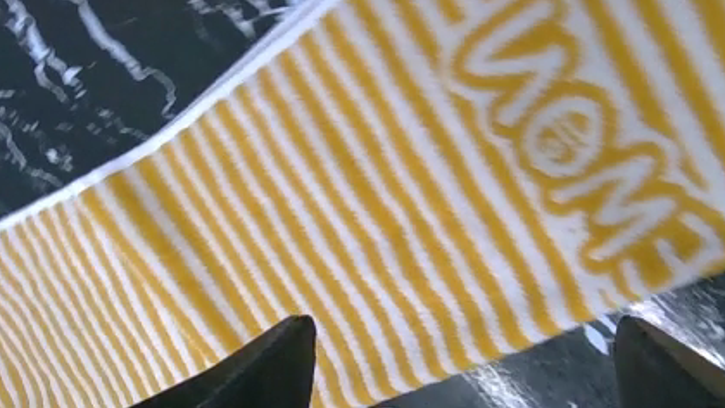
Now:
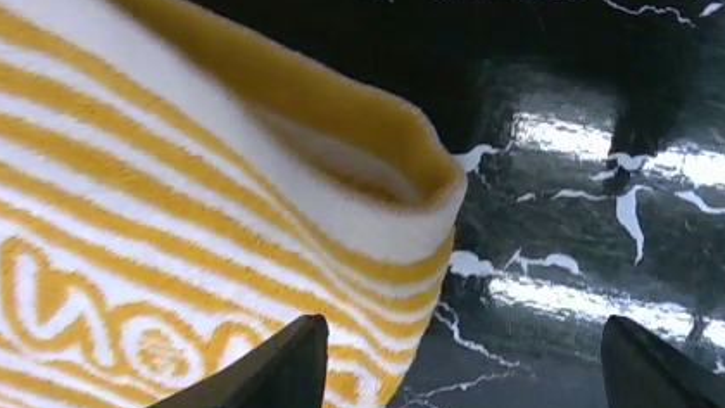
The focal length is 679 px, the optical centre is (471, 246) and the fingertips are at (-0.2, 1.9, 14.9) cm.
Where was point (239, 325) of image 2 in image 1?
[659, 151]
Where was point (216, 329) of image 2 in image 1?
[636, 143]
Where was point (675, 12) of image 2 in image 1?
out of view
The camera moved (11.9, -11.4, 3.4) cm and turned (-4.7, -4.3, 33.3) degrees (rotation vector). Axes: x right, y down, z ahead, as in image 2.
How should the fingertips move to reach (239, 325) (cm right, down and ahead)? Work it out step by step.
Same point in image 1: (659, 151)
Lens distortion: small
With the camera's turn undone = (659, 151) rotated by (4.7, 4.3, -33.3) degrees = (613, -13)
Parallax in x = 613 - 239 = 374 px
Pixels from centre = 613 - 471 = 142 px
Depth = (focal length * move right - pixels from centre * move ahead) / parallax = (679 * 11.9 - 142 * 3.4) / 374 = (8080.1 - 482.8) / 374 = 7597.3 / 374 = 20.3 cm
Right of the camera = (x - centre x) * depth / focal length = (239 - 471) * 20.3 / 679 = -6.9 cm
Down from the camera = (y - centre y) * depth / focal length = (325 - 246) * 20.3 / 679 = 2.4 cm
Offset = (right, down, depth) - fingertips = (-6.9, 2.4, 20.3) - (-0.2, 1.9, 14.9) = (-6.7, 0.5, 5.4) cm
Would closing now pinch that exact spot? no
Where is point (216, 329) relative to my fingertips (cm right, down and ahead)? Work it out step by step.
Same point in image 1: (636, 143)
Lens distortion: small
With the camera's turn undone = (636, 143) rotated by (4.7, 4.3, -33.3) degrees = (588, -6)
Parallax in x = 588 - 216 = 372 px
Pixels from centre = 588 - 471 = 117 px
Depth = (focal length * move right - pixels from centre * move ahead) / parallax = (679 * 11.9 - 117 * 3.4) / 372 = (8080.1 - 397.8) / 372 = 7682.3 / 372 = 20.7 cm
Right of the camera = (x - centre x) * depth / focal length = (216 - 471) * 20.7 / 679 = -7.8 cm
Down from the camera = (y - centre y) * depth / focal length = (329 - 246) * 20.7 / 679 = 2.5 cm
Offset = (right, down, depth) - fingertips = (-7.8, 2.5, 20.7) - (-0.2, 1.9, 14.9) = (-7.6, 0.6, 5.8) cm
Would closing now pinch that exact spot? no
